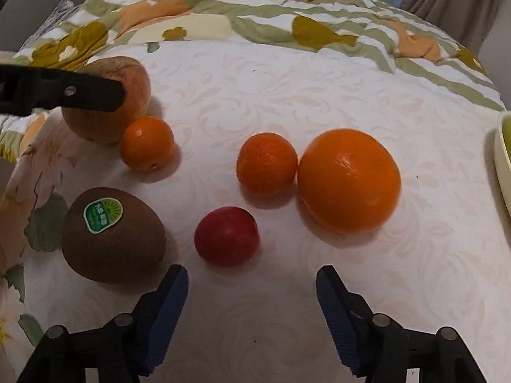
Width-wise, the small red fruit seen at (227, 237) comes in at 1.3 in.
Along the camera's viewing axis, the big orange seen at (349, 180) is 4.3 in out.
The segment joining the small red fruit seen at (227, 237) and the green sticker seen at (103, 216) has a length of 2.4 in.
